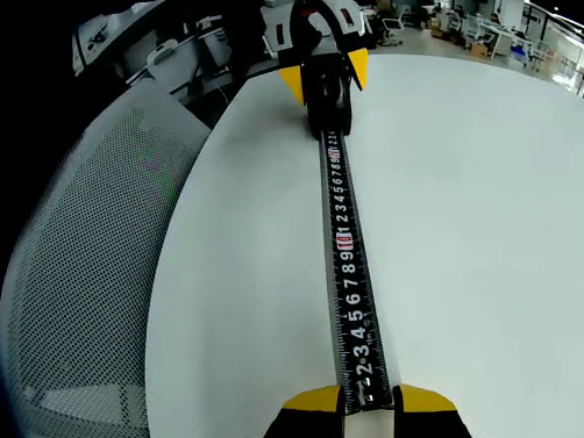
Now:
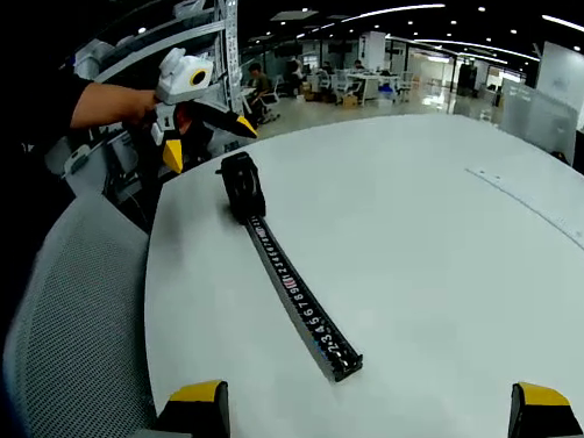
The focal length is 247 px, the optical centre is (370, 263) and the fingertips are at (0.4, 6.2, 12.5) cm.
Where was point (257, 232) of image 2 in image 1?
[329, 153]
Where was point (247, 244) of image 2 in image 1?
[310, 167]
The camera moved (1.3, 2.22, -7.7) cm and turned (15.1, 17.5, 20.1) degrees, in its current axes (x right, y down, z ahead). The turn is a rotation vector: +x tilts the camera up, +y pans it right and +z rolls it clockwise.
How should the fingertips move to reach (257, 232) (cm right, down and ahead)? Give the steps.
Same point in image 1: (329, 153)
Lens distortion: too large to triangulate
Estimated depth ≈ 27.6 cm
Right of the camera ≈ -13.7 cm
Down from the camera ≈ -3.7 cm
From the fingertips = (right, down, depth) − fingertips = (-13.7, -3.7, 27.6) − (0.4, 6.2, 12.5) = (-14.1, -9.9, 15.1) cm
Between the fingers? no
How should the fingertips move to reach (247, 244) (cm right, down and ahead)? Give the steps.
Same point in image 1: (310, 167)
Lens distortion: too large to triangulate
Estimated depth ≈ 27.2 cm
Right of the camera ≈ -14.9 cm
Down from the camera ≈ -2.3 cm
From the fingertips = (right, down, depth) − fingertips = (-14.9, -2.3, 27.2) − (0.4, 6.2, 12.5) = (-15.3, -8.5, 14.7) cm
Between the fingers? no
